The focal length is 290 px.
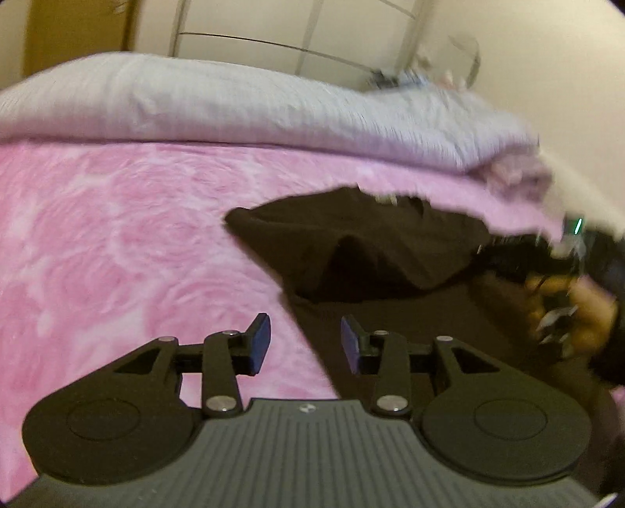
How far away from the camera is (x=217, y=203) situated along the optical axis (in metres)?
0.412

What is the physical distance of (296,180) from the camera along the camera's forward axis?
1.750 ft

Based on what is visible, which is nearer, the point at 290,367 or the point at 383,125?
the point at 290,367

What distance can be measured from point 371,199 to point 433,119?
735 mm

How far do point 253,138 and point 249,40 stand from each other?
5.106 feet

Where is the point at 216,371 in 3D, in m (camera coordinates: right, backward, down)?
(-0.028, -0.079, 0.036)

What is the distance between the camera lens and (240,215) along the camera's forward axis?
0.375m

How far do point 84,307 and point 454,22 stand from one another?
2.612m

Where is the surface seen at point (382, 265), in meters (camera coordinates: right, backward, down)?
(0.082, -0.323, 0.016)

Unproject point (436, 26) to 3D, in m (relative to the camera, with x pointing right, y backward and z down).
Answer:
(1.025, -1.661, -1.813)

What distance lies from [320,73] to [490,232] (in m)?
1.861

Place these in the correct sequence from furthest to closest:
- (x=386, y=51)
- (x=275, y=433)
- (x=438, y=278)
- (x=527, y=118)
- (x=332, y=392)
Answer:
(x=386, y=51), (x=527, y=118), (x=438, y=278), (x=332, y=392), (x=275, y=433)

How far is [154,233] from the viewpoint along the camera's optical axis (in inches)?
12.80

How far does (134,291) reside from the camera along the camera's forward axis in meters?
0.254

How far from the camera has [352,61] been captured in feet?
6.232

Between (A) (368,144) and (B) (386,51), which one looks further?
(B) (386,51)

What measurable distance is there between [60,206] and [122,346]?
0.269 m

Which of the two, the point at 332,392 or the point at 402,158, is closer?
the point at 332,392

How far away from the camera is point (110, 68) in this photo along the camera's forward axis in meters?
0.462

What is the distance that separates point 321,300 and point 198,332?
0.131 meters

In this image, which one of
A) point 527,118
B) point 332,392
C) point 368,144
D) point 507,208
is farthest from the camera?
point 527,118

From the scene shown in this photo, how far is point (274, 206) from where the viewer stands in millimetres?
420

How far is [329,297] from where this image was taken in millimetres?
312
